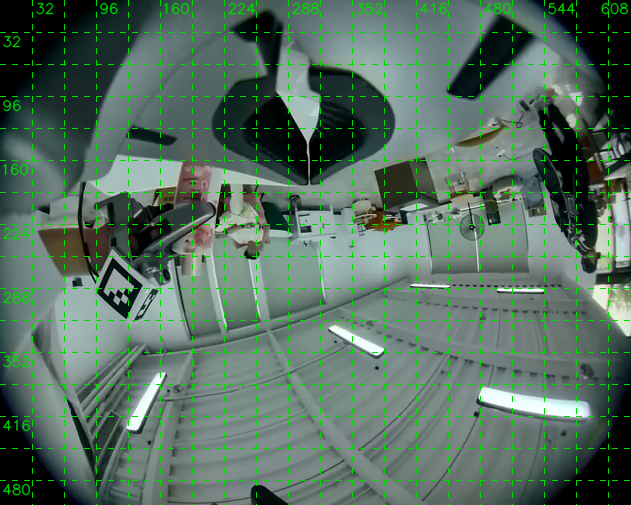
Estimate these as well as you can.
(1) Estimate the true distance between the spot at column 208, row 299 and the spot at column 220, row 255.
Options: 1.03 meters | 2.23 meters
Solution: 1.03 meters
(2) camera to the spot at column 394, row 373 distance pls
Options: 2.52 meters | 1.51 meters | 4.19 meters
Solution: 1.51 meters
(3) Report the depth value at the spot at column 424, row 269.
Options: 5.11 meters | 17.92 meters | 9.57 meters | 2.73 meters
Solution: 5.11 meters
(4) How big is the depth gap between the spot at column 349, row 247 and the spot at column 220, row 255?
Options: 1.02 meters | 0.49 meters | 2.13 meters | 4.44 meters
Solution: 1.02 meters
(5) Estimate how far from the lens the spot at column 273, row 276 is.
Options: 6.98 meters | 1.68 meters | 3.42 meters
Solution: 3.42 meters
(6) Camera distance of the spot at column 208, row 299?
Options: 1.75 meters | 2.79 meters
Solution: 2.79 meters
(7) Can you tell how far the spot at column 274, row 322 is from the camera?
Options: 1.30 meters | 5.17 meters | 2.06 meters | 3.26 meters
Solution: 3.26 meters
